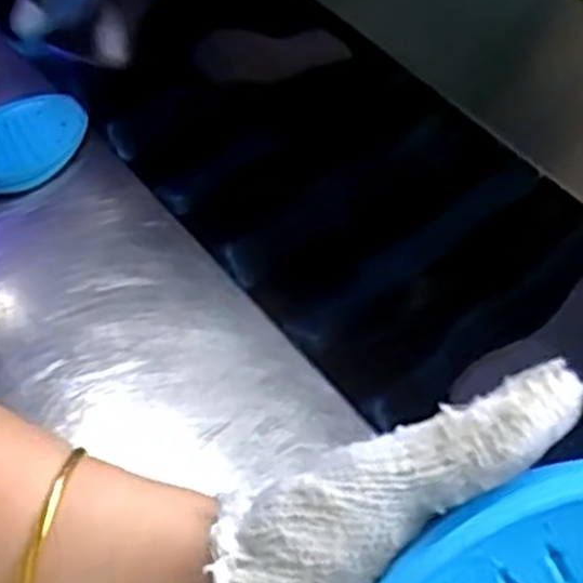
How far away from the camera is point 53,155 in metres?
0.77

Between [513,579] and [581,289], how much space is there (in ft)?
1.82

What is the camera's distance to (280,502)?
27.9cm

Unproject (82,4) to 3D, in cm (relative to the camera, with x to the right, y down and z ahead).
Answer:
(-17.8, -24.4, 69.9)

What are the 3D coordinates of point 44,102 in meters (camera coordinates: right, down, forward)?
(-0.237, -0.181, 0.795)

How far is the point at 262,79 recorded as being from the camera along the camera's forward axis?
0.84m

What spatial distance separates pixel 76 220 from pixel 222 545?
1.706ft

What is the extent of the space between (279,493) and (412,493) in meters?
0.04

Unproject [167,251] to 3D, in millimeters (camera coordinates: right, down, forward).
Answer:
(-110, -36, 755)

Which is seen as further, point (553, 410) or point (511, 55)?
point (511, 55)

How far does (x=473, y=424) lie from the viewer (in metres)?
0.27

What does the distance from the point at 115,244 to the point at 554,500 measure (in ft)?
1.80

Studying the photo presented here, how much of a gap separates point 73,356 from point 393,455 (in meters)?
0.46

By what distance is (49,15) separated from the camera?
2.322ft

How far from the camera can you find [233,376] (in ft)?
2.31

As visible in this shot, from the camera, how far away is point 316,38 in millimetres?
929

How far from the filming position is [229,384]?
2.302 ft

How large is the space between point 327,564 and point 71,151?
0.59 metres

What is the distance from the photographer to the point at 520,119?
803mm
